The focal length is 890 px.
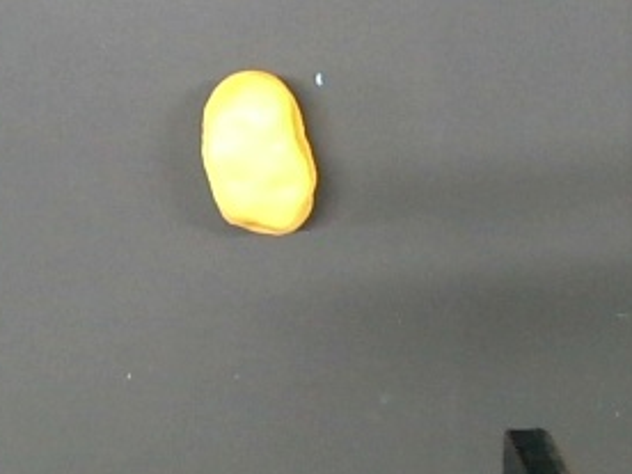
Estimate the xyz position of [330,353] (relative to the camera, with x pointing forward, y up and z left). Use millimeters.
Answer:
(560, -71, -9)

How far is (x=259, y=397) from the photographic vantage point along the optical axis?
22.32 inches

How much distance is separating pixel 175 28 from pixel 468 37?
0.561 feet

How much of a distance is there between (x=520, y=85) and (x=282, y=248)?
0.564 ft

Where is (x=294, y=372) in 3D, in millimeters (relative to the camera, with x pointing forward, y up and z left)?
(563, -83, 14)

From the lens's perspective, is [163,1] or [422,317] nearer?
[163,1]

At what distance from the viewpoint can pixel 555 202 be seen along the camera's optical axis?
0.537m

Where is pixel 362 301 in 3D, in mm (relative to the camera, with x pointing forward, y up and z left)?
(552, -38, -29)

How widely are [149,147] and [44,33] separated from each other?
3.56 inches

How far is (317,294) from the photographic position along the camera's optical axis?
21.68 inches

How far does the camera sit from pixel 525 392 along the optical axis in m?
0.568

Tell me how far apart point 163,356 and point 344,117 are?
0.186 m

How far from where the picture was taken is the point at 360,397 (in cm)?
56.8

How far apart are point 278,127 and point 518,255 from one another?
17.4 cm

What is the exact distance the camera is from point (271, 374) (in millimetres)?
563

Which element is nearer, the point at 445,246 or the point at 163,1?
the point at 163,1

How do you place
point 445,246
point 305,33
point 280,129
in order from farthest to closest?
point 445,246, point 305,33, point 280,129

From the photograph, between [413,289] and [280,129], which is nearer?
[280,129]

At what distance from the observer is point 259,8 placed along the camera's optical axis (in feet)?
1.659

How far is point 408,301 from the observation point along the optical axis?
1.812 ft

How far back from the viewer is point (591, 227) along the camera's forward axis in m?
0.541

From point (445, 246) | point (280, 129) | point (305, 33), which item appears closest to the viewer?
point (280, 129)
